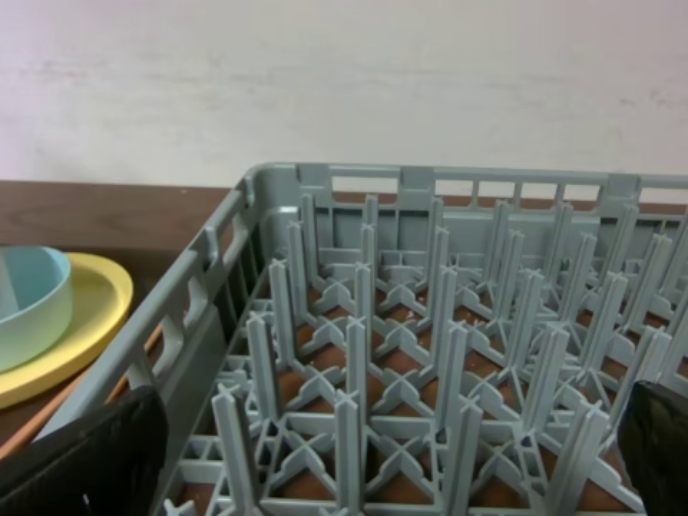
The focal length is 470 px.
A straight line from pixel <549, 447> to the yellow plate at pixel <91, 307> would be 0.36 metres long.
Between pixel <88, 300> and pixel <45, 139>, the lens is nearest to pixel <88, 300>.
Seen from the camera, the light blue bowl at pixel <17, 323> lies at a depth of 0.33 metres.
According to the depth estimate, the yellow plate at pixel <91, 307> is 0.40 metres from the camera.
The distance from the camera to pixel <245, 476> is 0.23 metres.
